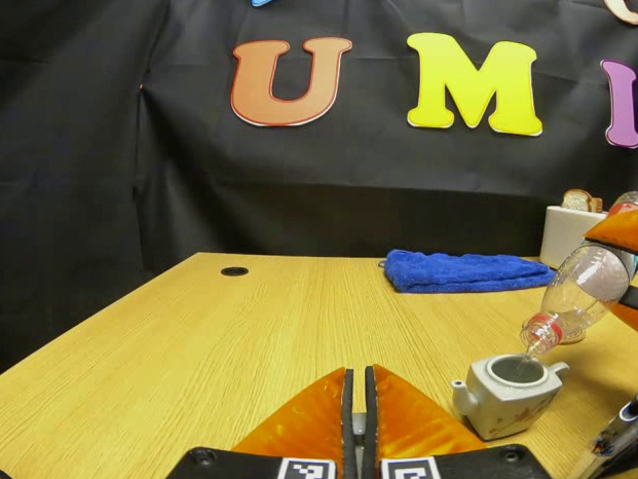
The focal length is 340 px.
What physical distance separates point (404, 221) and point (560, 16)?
85.2 centimetres

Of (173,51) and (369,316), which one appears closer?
(369,316)

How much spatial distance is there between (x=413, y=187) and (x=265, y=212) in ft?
1.132

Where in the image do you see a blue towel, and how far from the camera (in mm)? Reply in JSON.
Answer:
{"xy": [462, 270], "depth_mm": 532}

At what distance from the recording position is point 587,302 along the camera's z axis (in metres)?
0.165

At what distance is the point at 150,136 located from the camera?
755 millimetres

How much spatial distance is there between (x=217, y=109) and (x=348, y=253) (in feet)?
1.695

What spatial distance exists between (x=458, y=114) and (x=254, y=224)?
56.2cm

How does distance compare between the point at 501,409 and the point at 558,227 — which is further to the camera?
the point at 558,227

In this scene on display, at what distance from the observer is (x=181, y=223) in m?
0.809

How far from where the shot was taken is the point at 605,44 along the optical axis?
0.500 m

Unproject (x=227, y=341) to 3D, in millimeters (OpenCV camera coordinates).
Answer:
(-104, 127, 339)

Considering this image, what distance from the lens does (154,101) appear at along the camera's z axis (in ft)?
2.395

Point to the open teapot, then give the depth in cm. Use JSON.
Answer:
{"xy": [505, 389], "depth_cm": 16.2}

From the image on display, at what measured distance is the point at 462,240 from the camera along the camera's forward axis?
0.706 m

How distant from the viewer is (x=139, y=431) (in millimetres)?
176

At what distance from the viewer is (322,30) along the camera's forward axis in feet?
2.241

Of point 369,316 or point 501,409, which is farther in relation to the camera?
point 369,316

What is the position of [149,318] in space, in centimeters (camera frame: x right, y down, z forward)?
(-22.4, 11.5, 37.8)
